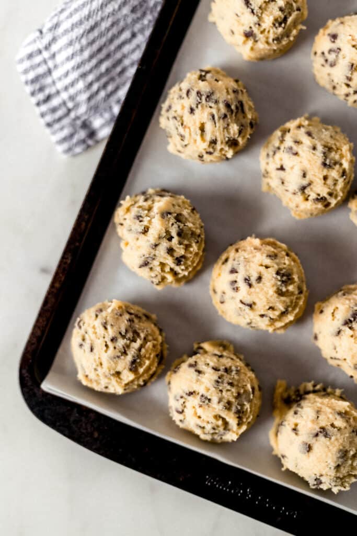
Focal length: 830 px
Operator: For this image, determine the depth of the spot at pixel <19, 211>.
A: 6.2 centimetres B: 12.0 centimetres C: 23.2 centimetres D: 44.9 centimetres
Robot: D
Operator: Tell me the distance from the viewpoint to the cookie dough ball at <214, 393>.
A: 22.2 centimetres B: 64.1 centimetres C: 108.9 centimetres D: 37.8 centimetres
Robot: D
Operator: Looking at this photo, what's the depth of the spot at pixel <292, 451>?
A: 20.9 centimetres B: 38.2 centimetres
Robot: B
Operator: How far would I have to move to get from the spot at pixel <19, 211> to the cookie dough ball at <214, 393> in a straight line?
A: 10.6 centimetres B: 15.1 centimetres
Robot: B
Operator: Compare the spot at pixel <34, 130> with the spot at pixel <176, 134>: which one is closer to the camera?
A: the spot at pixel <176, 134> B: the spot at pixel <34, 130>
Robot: A
